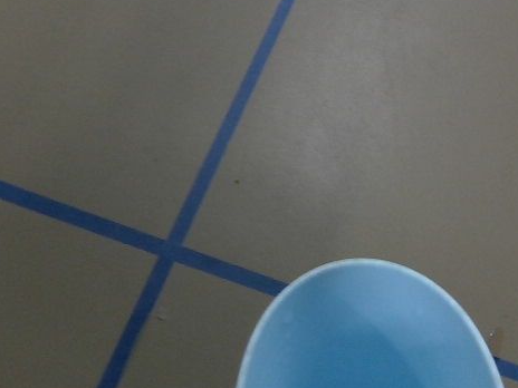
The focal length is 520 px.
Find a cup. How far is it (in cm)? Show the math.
Pixel: (361, 336)
Endpoints: (252, 335), (479, 335)
Span in pixels = 479 - 252 = 227 px
Real span ~ 6.7 cm
Distance = focal length * real span / span in pixels = 520 * 6.7 / 227 = 15.3 cm
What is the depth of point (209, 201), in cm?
33.6
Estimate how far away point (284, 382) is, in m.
0.161
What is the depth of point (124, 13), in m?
0.374
